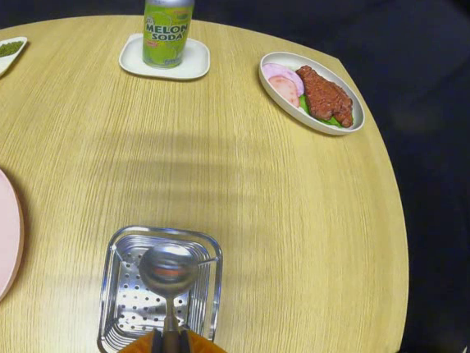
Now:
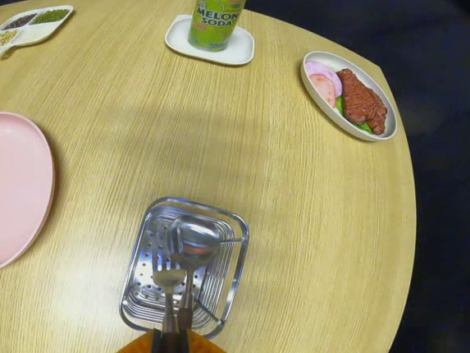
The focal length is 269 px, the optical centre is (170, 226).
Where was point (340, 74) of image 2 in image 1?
[300, 72]
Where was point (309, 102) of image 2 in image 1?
[272, 105]
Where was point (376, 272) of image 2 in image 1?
[370, 268]
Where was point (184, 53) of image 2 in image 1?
[140, 74]
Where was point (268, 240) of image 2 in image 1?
[250, 254]
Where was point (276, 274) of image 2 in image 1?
[266, 288]
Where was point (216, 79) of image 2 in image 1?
[175, 96]
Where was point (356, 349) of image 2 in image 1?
[366, 346]
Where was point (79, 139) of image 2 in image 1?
[44, 177]
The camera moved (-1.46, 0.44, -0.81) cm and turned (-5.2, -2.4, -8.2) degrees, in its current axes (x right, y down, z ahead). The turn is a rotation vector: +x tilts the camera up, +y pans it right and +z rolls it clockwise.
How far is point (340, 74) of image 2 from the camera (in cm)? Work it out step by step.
Match in image 1: (300, 72)
Lens distortion: too large to triangulate
Depth by eye ≈ 30.8 cm
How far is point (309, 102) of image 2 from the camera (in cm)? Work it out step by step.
Match in image 1: (272, 105)
Lens distortion: too large to triangulate
Depth by eye ≈ 31.9 cm
